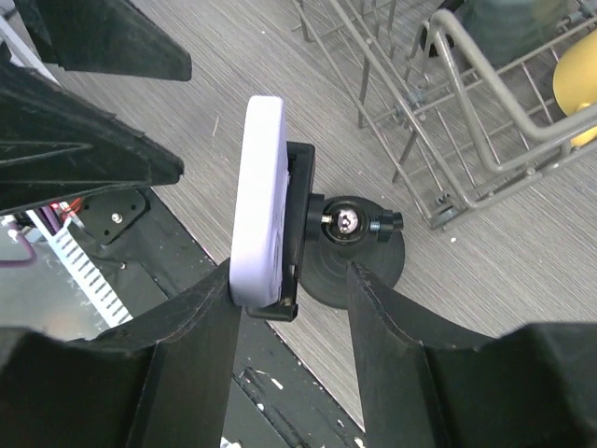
Distance from the jaw tips to the yellow mug along the approach axis?
Answer: Approximately 7.9 inches
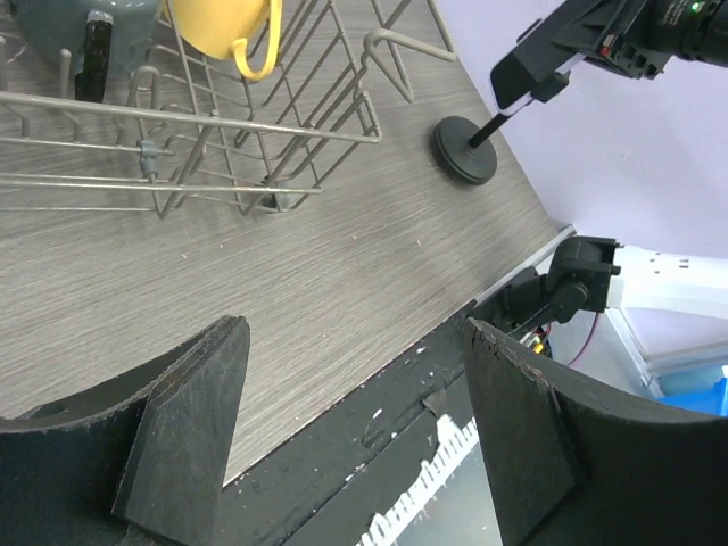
Distance from the jaw tips to the yellow mug along the approach axis?
Answer: Approximately 12.7 inches
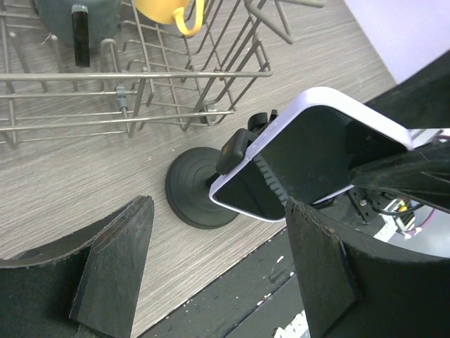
Distance from the jaw tips to the yellow mug along the approach axis?
Answer: Approximately 12.0 inches
